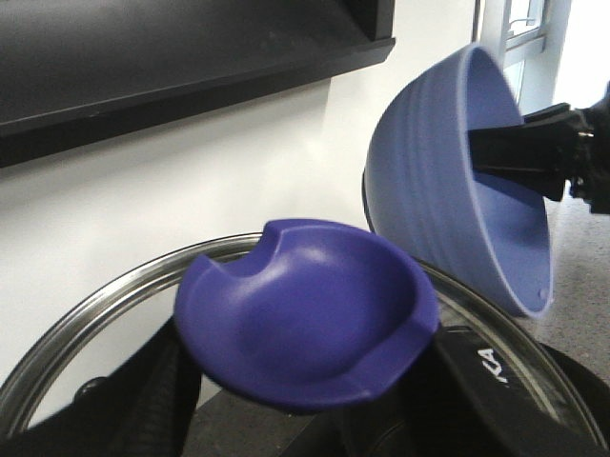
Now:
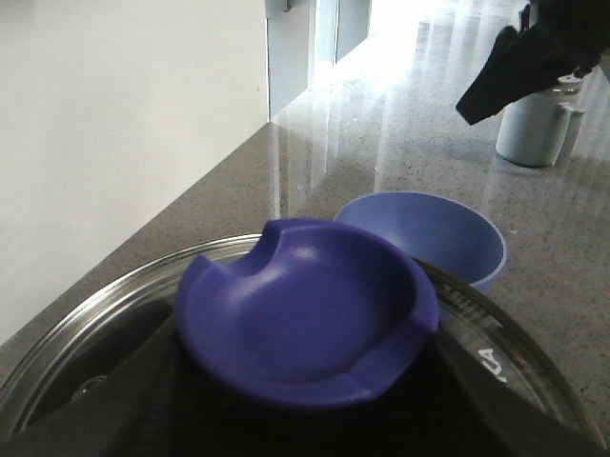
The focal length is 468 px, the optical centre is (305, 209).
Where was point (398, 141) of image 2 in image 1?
[590, 223]
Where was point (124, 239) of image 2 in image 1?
hidden
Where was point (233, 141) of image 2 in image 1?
hidden
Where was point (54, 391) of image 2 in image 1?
on the gripper
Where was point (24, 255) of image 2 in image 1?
hidden
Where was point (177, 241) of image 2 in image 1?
hidden
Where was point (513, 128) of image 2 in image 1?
out of view
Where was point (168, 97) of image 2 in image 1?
hidden
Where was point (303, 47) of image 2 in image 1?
hidden
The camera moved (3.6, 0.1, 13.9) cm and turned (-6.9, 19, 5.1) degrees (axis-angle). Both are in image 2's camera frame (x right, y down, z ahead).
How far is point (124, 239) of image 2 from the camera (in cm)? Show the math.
In image 1: hidden, so can't triangulate
Depth ≈ 49.4 cm
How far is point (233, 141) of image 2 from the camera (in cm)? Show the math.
In image 1: hidden, so can't triangulate
Depth ≈ 68.9 cm
